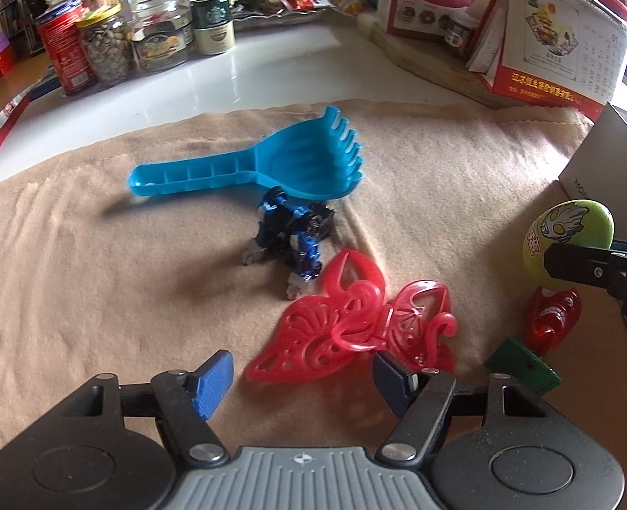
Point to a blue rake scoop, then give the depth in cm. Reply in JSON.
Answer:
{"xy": [259, 167], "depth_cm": 25.8}

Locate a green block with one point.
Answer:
(522, 364)

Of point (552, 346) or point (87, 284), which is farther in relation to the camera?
point (87, 284)

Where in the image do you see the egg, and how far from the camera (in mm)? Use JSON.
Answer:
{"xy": [569, 239], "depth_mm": 138}

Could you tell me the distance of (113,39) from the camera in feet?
1.02

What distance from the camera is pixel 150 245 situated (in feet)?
0.74

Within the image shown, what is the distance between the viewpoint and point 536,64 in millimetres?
256

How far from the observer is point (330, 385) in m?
0.18

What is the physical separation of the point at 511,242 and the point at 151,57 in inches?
19.05

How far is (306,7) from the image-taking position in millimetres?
412

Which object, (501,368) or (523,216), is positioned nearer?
(501,368)

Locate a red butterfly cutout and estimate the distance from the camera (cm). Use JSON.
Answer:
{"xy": [351, 323], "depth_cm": 18.6}

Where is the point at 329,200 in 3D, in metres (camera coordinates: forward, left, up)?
(0.241, -0.012, 0.041)

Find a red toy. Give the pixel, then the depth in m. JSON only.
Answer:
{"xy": [554, 316], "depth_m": 0.174}

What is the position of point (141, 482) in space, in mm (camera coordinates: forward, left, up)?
(44, 32, -42)

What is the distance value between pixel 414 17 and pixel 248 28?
27.1cm

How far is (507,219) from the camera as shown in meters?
0.25

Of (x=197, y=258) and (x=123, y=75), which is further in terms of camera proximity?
(x=123, y=75)

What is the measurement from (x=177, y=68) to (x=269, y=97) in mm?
175

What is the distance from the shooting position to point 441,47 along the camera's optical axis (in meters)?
0.36

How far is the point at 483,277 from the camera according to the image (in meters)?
0.22

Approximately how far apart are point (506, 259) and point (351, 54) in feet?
1.14

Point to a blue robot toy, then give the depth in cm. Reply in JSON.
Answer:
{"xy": [294, 235], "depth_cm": 18.0}
